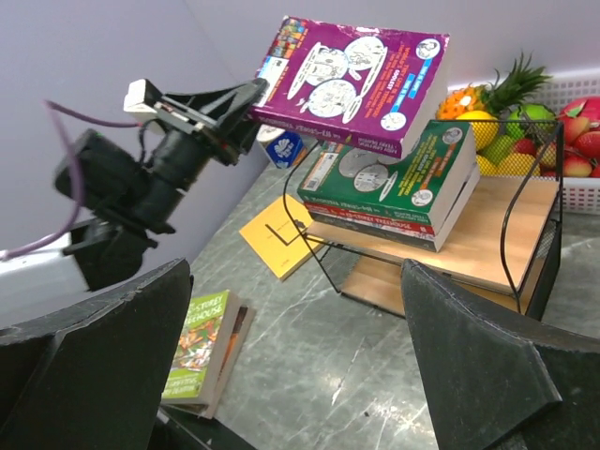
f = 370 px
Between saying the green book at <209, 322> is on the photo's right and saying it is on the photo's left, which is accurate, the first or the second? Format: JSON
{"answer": "the second"}
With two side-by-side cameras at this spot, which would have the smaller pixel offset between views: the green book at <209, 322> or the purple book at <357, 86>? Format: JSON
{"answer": "the green book"}
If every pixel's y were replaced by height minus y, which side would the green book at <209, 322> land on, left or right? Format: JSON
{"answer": "left"}
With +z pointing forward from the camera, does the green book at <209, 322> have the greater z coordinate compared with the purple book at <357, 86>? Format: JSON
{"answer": "yes"}
